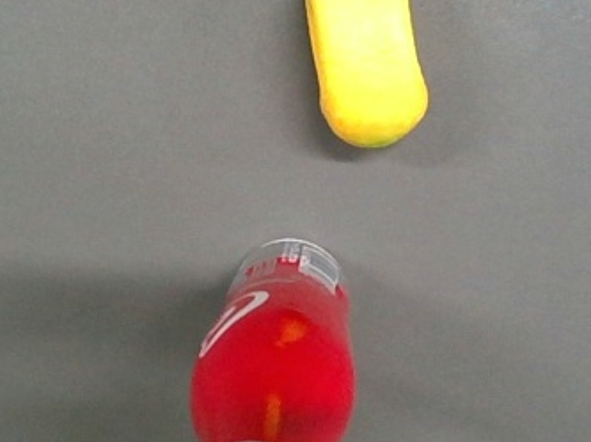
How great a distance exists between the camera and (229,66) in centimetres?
29.7

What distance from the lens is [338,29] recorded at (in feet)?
0.81

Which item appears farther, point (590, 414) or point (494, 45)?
point (590, 414)

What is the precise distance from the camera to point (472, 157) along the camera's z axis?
304 mm

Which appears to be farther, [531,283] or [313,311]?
[531,283]

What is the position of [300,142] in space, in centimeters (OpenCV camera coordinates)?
(0.2, -3.4, 30.3)

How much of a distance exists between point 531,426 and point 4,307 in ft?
0.85

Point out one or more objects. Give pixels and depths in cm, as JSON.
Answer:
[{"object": "bottle", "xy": [268, 405], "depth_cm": 16.6}]

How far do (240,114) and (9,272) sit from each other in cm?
12.9

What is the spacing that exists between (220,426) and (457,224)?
0.18 m

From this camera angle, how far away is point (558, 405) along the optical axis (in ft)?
1.07

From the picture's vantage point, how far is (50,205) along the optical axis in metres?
0.31

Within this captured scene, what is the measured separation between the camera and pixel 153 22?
0.963ft

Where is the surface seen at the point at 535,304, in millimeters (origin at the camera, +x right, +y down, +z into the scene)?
(111, 39, 316)

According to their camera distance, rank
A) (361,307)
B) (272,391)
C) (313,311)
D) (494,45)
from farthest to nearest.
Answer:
(361,307) > (494,45) > (313,311) > (272,391)

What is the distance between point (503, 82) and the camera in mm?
298

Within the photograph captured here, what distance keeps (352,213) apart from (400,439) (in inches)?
4.50

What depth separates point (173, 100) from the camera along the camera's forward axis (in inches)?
11.80
